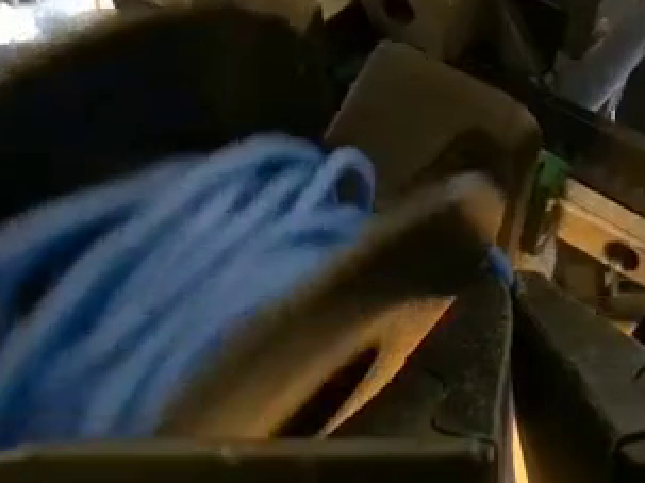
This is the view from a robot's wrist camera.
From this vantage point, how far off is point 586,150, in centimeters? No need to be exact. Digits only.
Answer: 13
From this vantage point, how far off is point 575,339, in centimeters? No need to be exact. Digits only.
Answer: 8
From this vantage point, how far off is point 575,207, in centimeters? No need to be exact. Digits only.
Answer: 13
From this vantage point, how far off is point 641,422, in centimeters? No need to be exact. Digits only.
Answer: 6
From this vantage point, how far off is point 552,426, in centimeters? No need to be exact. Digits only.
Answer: 8
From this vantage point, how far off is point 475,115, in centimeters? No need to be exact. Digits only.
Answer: 11
